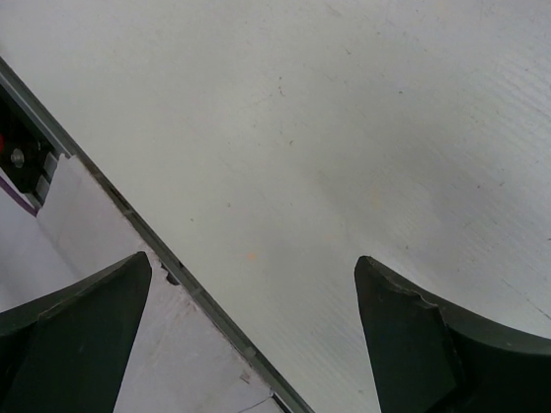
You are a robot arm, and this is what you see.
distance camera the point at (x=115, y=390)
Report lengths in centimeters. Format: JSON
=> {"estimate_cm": 11.6}
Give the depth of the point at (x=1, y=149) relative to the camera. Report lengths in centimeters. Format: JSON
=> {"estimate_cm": 39.4}
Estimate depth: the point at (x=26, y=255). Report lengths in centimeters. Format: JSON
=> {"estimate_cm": 44.0}
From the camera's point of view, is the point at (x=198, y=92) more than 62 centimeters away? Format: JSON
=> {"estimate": false}
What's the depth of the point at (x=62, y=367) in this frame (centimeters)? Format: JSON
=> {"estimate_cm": 8.6}
